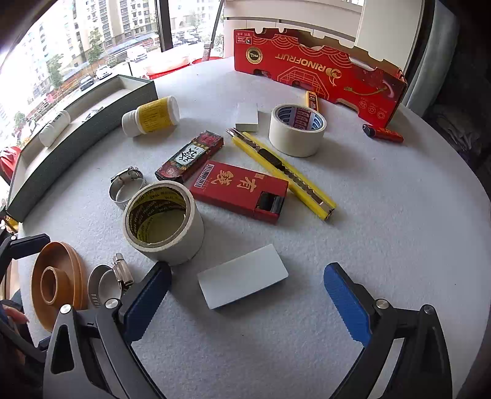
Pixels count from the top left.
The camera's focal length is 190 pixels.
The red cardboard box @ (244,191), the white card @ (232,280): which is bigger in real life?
red cardboard box

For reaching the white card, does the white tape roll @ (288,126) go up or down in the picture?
down

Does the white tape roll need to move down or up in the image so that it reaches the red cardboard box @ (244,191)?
down

